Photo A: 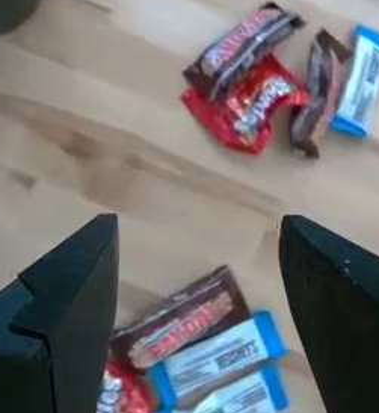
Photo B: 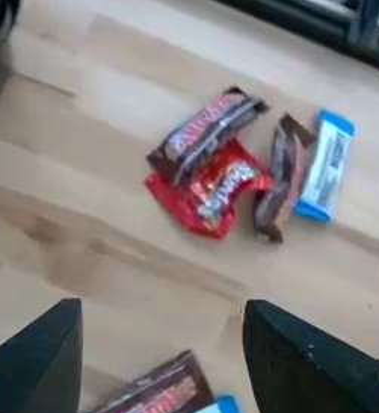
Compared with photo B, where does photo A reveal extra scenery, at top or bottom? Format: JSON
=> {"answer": "bottom"}
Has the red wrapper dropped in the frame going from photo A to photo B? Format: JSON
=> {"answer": "yes"}
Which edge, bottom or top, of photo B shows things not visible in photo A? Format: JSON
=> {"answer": "top"}
